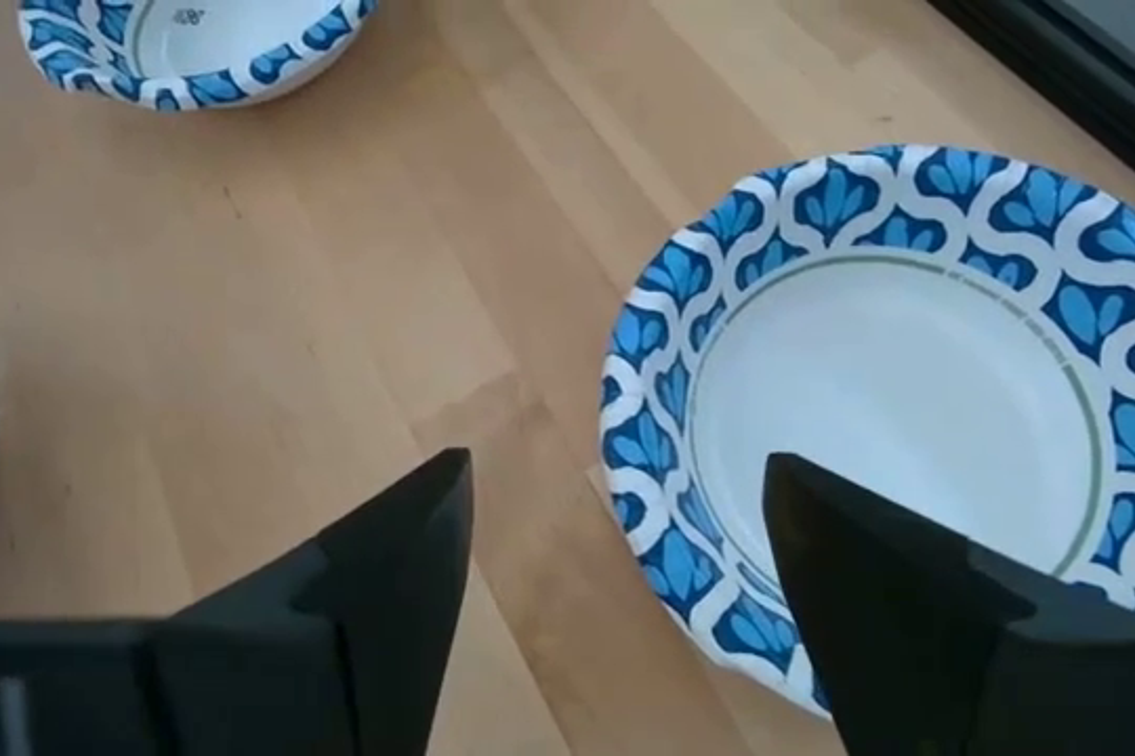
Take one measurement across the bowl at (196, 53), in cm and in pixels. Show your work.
True size ≈ 13.4 cm
Opposite edges: (30, 55), (337, 55)
Size in pixels = 337 − 30 = 307 px
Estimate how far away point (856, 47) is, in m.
0.30
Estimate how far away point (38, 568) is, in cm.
24.8
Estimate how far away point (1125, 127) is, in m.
0.26
